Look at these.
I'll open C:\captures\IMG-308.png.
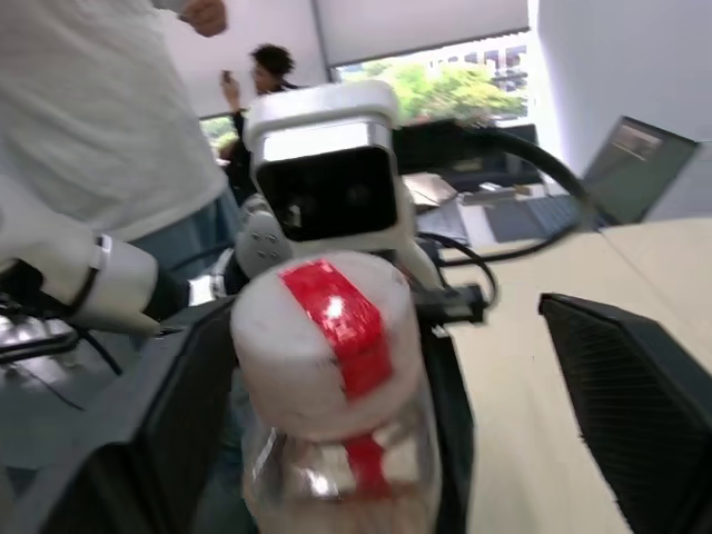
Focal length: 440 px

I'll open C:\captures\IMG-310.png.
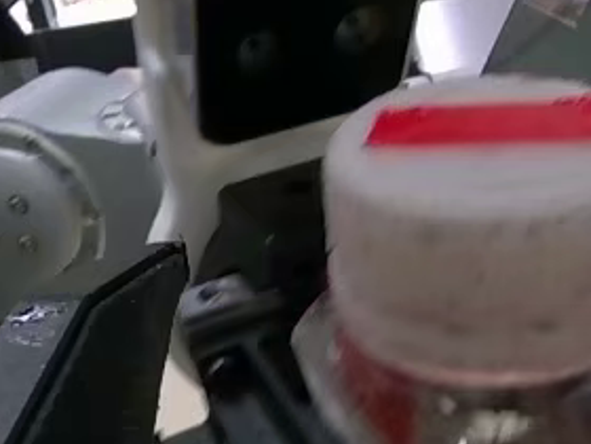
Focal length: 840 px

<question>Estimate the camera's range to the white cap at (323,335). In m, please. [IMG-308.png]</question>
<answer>0.081m</answer>
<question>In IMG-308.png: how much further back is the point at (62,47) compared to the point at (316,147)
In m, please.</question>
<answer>0.557m</answer>
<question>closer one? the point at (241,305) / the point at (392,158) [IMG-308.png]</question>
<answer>The point at (241,305)</answer>
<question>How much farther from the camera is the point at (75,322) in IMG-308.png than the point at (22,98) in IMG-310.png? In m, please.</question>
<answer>0.060m</answer>
